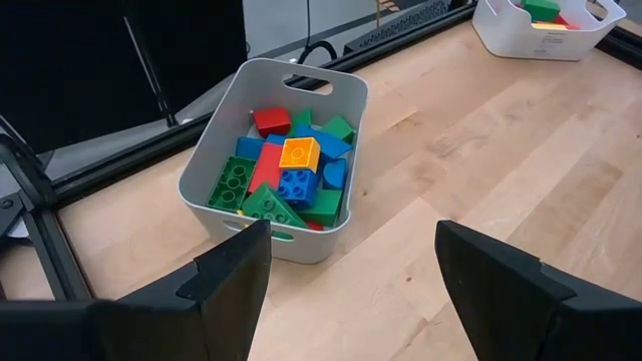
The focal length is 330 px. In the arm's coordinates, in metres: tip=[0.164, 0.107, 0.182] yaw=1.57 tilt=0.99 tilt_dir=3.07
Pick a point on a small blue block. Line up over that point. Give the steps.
Small blue block: pixel (299, 181)
Going straight down, the gripper lands at: (307, 349)
Offset right in the picture ≈ -0.016 m
Offset up in the picture ≈ 0.138 m
Picture right, in the arm's axes = (cos(yaw), sin(yaw)) = (cos(1.57), sin(1.57)) = (0.001, 1.000)
Picture up, in the arm's axes = (-sin(yaw), cos(yaw)) = (-1.000, 0.001)
Move = offset right × picture right + offset up × picture up = -0.016 × (0.001, 1.000) + 0.138 × (-1.000, 0.001) = (-0.138, -0.016) m
Goal = tip + move = (0.164, 0.107) + (-0.138, -0.016) = (0.026, 0.091) m
Length of the move = √((-0.138)² + (-0.016)²) = 0.139 m
Lined up to begin with (within 0.02 m)? 0.139 ≥ 0.02, so no
